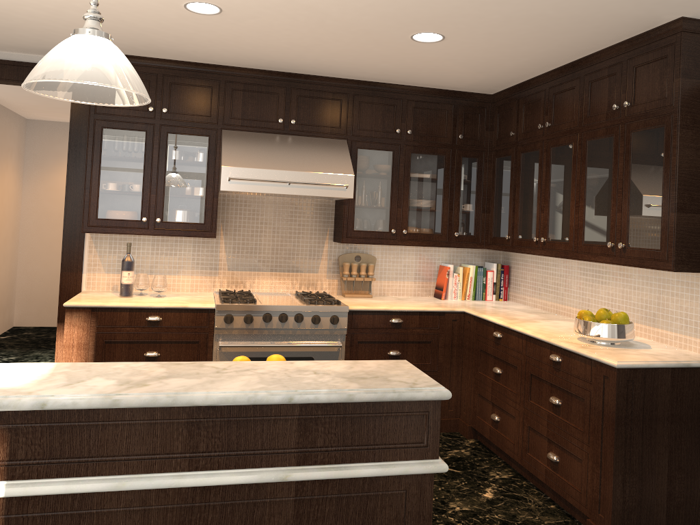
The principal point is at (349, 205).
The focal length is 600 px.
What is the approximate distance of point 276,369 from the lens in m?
1.64

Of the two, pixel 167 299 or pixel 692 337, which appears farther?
pixel 167 299

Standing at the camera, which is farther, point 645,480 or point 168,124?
point 168,124

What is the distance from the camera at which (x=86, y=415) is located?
1343 millimetres

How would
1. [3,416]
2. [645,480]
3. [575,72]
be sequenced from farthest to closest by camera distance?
[575,72], [645,480], [3,416]

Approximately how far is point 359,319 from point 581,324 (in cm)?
156

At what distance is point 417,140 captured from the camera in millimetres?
4744

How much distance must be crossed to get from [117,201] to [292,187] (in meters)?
1.22

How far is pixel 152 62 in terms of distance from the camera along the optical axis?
4.27m

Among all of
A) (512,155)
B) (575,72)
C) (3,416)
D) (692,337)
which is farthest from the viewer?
(512,155)

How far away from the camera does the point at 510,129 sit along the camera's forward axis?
462 cm

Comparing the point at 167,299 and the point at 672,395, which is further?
the point at 167,299

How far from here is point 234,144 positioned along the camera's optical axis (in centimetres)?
428

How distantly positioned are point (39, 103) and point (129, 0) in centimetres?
391

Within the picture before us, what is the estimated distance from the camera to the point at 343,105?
460cm

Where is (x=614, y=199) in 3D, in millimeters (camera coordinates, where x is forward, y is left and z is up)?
(3403, -1490, 35)

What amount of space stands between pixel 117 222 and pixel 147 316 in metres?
0.72

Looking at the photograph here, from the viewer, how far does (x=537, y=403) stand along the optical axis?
3.51m

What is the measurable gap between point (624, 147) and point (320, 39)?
1851 mm

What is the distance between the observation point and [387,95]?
185 inches

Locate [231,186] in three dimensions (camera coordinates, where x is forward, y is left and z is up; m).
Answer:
(4.10, 0.80, 0.13)

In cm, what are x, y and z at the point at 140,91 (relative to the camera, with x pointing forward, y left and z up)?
(158, 55, 30)

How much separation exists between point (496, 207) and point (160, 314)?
2.62 metres
